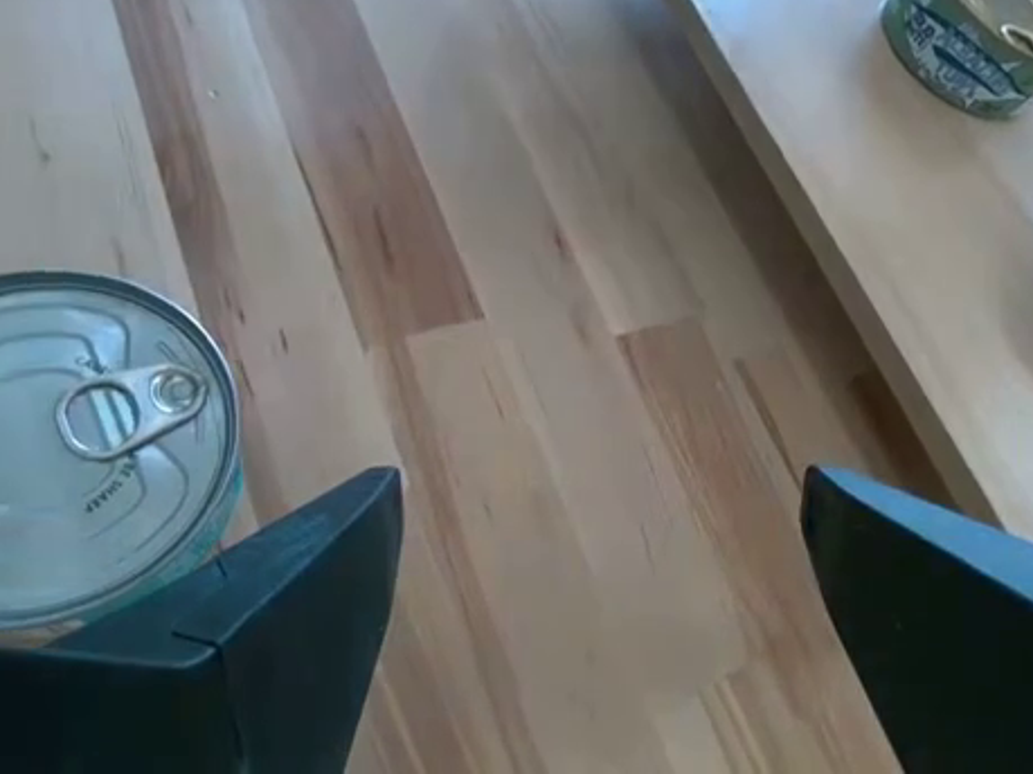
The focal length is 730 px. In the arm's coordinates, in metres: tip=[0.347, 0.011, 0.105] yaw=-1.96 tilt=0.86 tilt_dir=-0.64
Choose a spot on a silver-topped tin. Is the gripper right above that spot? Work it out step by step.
Silver-topped tin: at (25, 451)
Spot straight below the gripper: (468, 610)
Gap right in the picture ≈ -0.109 m
Gap up in the picture ≈ 0.024 m
Picture right, in the arm's axes = (cos(yaw), sin(yaw)) = (cos(-1.96), sin(-1.96)) = (-0.379, -0.925)
Picture up, in the arm's axes = (-sin(yaw), cos(yaw)) = (0.925, -0.379)
Move = gap right * picture right + gap up * picture up = -0.109 * (-0.379, -0.925) + 0.024 * (0.925, -0.379) = (0.064, 0.092) m
New position = tip + move = (0.347, 0.011) + (0.064, 0.092) = (0.411, 0.103) m
Distance to move = sqrt(0.064^2 + 0.092^2) = 0.112 m
Lined up (within 0.02 m)? 0.112 >= 0.02, so no
